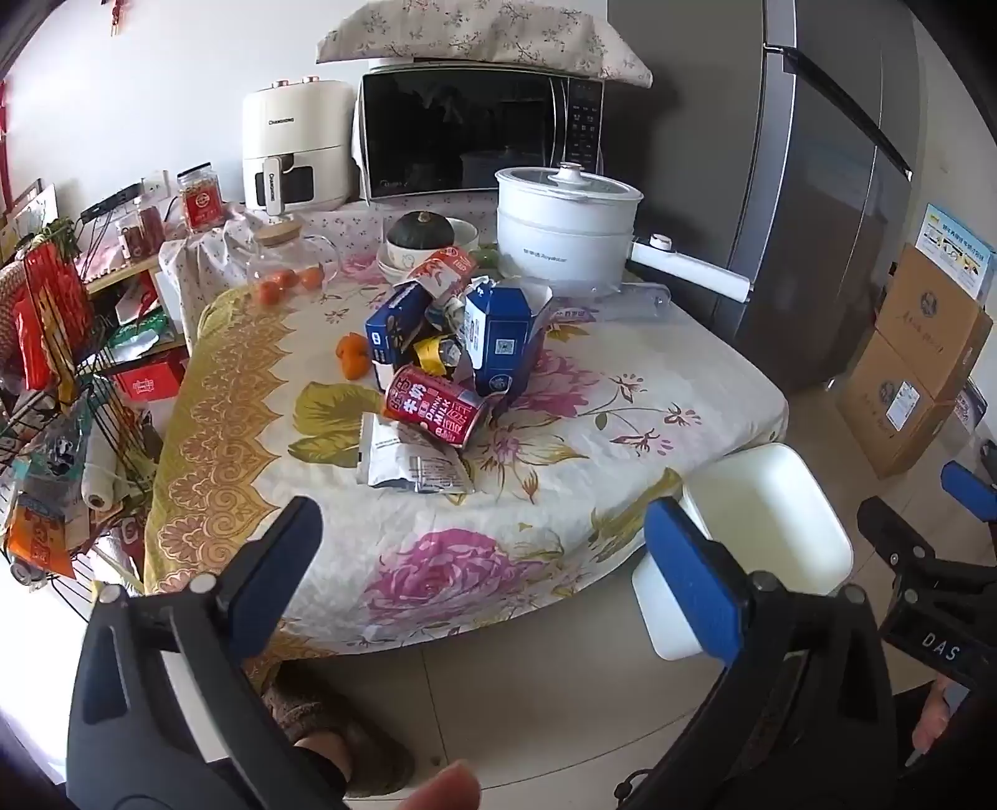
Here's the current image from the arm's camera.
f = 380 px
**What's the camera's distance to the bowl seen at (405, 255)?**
53.9 cm, roughly.

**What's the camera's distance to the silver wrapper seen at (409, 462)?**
30.9 cm, roughly.

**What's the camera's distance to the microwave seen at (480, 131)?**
57.1 cm, roughly.

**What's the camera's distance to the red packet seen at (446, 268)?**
45.4 cm, roughly.

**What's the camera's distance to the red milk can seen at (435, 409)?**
32.5 cm, roughly.

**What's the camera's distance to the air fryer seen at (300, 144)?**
55.5 cm, roughly.

